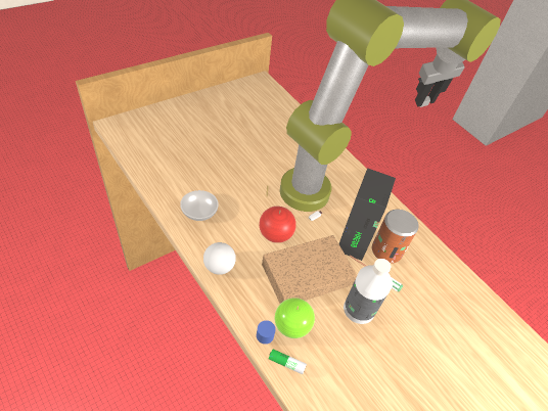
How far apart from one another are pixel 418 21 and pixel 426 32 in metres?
0.030

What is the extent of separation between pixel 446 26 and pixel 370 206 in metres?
0.378

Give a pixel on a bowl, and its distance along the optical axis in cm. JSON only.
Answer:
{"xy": [198, 204], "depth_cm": 107.0}

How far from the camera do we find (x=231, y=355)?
5.145ft

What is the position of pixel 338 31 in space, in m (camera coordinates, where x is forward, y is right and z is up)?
(0.846, 0.117, 0.311)

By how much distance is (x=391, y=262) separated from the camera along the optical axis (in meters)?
1.013

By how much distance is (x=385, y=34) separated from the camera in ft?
2.692

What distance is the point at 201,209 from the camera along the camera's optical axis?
1063mm

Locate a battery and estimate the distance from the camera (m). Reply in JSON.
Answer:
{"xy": [287, 361], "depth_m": 0.825}

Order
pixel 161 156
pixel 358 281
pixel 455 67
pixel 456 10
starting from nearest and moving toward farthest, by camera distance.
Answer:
pixel 358 281 < pixel 456 10 < pixel 455 67 < pixel 161 156

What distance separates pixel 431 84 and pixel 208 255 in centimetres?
69.0

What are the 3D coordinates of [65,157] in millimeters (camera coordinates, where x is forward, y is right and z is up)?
(2099, -930, 207)

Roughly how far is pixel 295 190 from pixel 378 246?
237mm

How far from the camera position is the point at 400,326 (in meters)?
0.918

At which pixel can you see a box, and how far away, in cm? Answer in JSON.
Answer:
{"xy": [366, 213], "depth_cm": 90.9}

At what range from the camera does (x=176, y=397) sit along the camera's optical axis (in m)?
1.457

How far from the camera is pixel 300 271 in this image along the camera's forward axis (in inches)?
36.80

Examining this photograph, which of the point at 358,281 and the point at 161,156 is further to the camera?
the point at 161,156

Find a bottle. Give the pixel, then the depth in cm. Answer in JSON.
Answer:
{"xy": [368, 291], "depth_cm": 82.7}

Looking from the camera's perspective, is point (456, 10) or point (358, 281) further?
point (456, 10)

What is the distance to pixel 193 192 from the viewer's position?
106.5 cm
